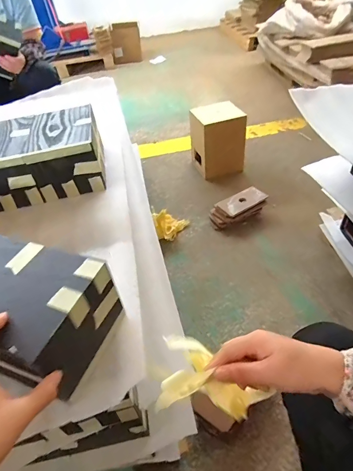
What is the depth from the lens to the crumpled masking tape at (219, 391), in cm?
38.5
